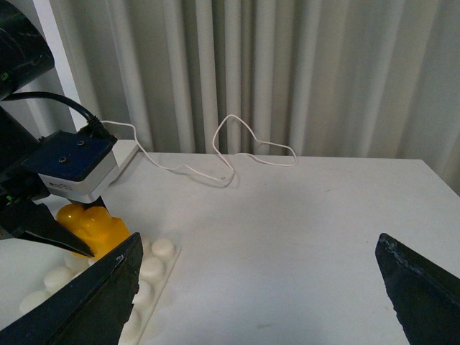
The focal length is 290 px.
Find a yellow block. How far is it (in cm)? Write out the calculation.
Pixel: (94, 226)
Edge pixels: (79, 237), (107, 211)
Size in the image = √((107 − 79)² + (237 − 211)²) = 38 px
Real size ≈ 3.4 cm
Distance = focal length × real size ÷ size in the image = 290 × 3.4 ÷ 38 = 25.9 cm
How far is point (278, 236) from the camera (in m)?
0.388
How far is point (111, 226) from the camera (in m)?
0.282
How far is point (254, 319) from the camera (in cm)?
28.7
